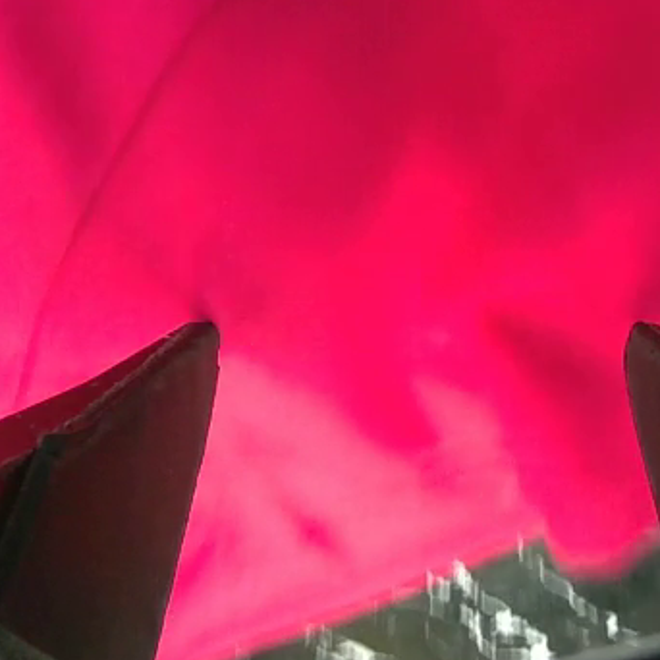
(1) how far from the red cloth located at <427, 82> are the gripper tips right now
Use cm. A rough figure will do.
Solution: 5 cm
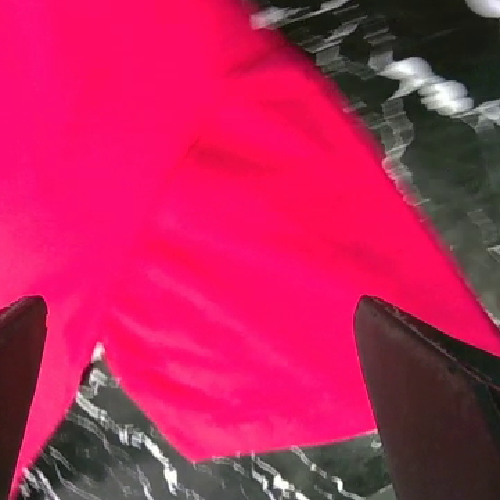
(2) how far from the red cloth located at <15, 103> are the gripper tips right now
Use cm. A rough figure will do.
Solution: 17 cm
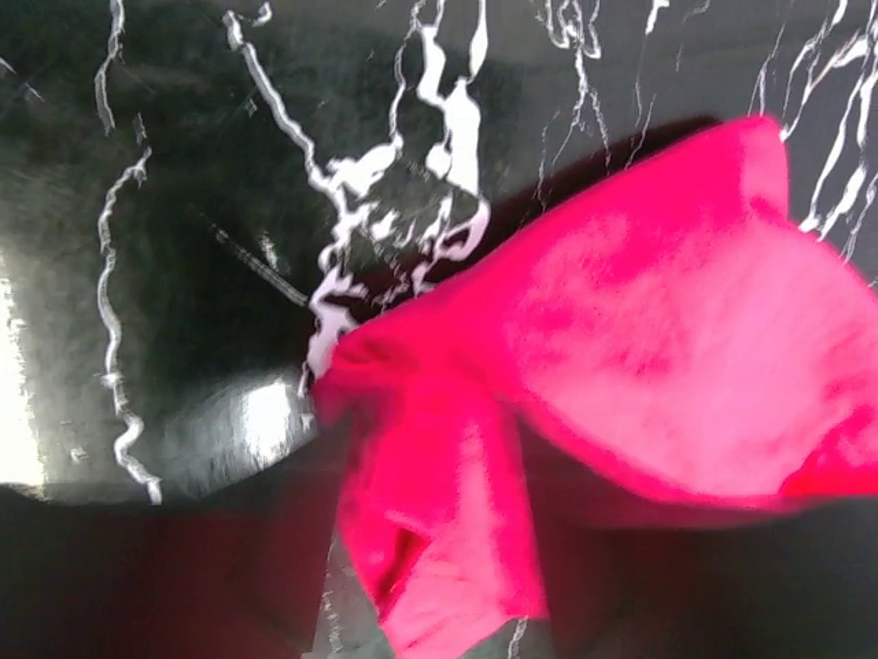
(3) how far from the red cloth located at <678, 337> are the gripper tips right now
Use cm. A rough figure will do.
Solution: 8 cm
